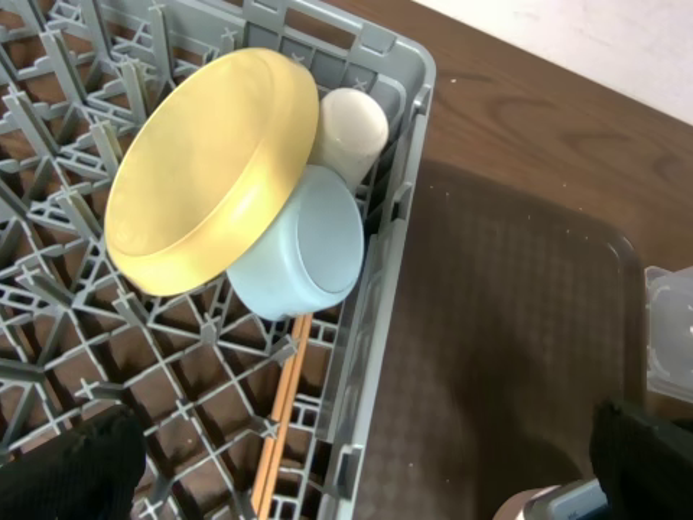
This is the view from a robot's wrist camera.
point column 420, row 265 z-depth = 17.5 inches
estimated depth of point column 393, row 425 = 15.5 inches
point column 28, row 161 distance from viewpoint = 14.4 inches
point column 199, row 224 camera depth = 10.0 inches
camera proximity point column 270, row 488 vs point column 101, row 45 = point column 270, row 488
measured depth of point column 679, row 412 = 18.6 inches
